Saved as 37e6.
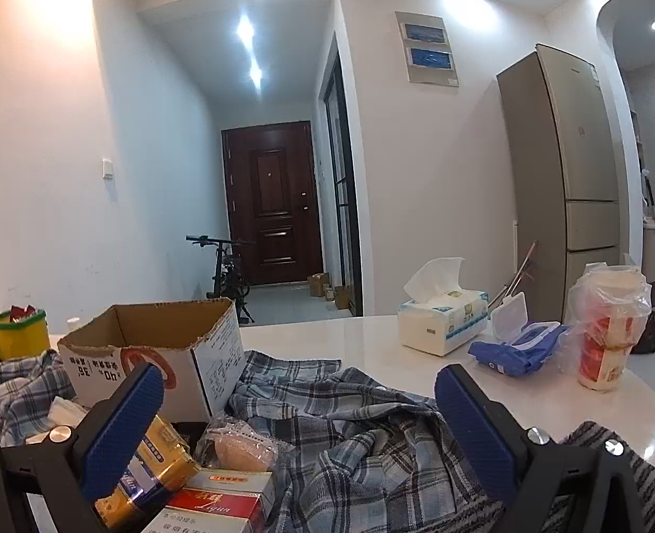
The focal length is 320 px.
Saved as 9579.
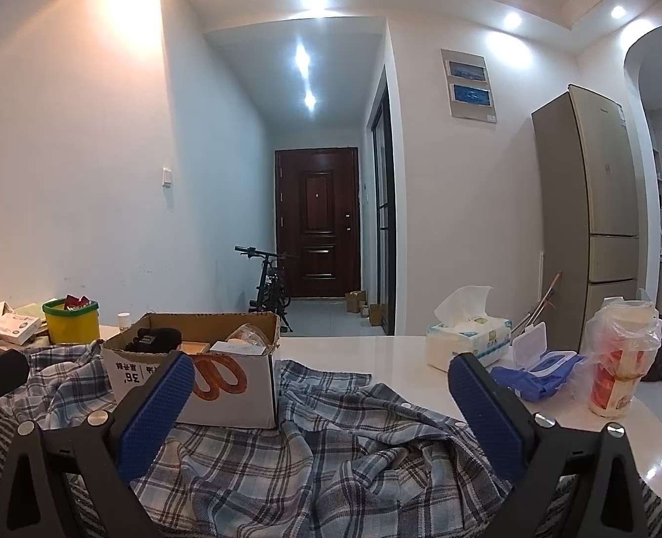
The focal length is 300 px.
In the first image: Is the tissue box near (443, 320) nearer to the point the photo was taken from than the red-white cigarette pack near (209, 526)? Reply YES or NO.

NO

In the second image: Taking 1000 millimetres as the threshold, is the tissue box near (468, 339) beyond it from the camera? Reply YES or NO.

NO

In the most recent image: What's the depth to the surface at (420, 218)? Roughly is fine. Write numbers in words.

one thousand six hundred seven millimetres

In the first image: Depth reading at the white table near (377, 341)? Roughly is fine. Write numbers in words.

five hundred fifteen millimetres

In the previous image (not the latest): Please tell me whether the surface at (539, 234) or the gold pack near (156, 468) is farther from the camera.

the surface at (539, 234)

